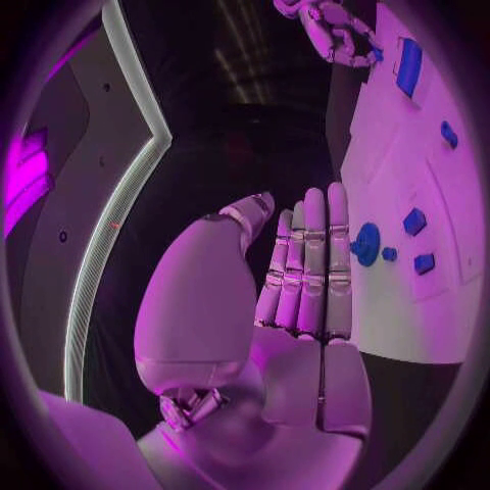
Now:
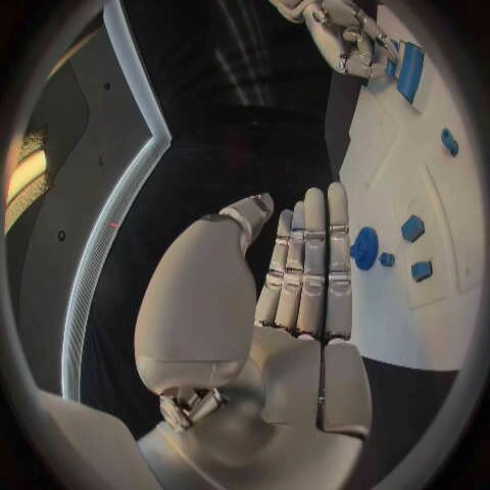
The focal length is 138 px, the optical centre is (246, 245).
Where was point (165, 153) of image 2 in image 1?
[166, 153]
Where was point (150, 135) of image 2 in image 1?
[151, 135]
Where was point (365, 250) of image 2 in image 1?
[367, 245]
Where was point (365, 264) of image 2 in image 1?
[367, 260]
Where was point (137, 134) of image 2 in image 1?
[137, 134]
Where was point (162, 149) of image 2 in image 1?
[163, 149]
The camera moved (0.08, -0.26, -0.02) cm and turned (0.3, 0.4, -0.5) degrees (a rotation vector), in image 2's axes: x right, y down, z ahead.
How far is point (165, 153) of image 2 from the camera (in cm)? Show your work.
Same point in image 1: (166, 153)
Lens distortion: too large to triangulate
Depth by eye ≈ 145.6 cm
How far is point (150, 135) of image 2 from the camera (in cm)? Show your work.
Same point in image 1: (151, 135)
Lens distortion: too large to triangulate
Depth by eye ≈ 125.3 cm
